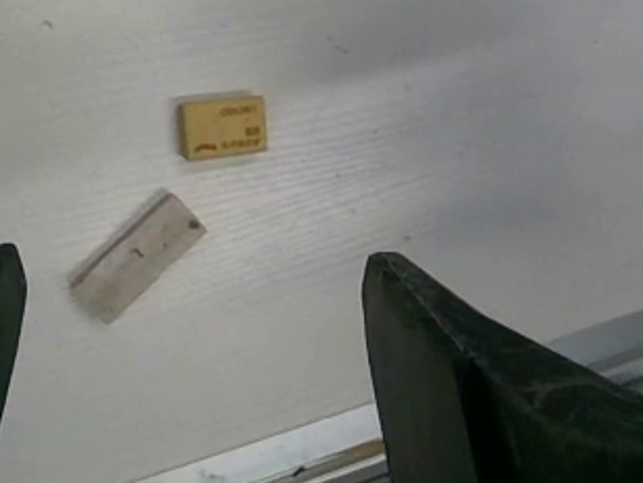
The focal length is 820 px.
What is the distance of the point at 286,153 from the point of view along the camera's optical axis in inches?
13.26

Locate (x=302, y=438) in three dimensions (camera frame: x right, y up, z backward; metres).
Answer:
(-0.009, -0.086, -0.369)

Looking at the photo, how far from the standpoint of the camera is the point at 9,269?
13.5cm

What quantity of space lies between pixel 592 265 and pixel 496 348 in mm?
326

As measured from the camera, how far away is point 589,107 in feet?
1.273

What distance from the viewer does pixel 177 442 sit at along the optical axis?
346mm

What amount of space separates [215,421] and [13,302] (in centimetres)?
22.0

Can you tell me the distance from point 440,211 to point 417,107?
4.8cm

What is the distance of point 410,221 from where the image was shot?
365 millimetres

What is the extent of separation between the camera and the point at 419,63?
1.152 ft

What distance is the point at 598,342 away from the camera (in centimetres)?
41.9

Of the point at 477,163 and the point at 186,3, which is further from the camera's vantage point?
the point at 477,163

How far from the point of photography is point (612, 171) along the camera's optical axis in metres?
0.400

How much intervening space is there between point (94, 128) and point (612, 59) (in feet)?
0.782

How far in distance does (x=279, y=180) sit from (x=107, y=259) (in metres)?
0.078

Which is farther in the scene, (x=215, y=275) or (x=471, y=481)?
(x=215, y=275)

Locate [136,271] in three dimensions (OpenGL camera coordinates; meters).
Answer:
(-0.072, -0.012, -0.312)

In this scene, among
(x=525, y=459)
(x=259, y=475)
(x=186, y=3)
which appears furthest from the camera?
(x=259, y=475)

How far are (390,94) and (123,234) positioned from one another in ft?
0.414

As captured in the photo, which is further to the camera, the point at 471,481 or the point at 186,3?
the point at 186,3

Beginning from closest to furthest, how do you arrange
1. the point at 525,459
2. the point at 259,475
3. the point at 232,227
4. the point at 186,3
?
the point at 525,459 < the point at 186,3 < the point at 232,227 < the point at 259,475

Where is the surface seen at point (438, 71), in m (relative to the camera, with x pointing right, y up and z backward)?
(0.049, 0.073, -0.355)

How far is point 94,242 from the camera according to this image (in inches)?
12.37
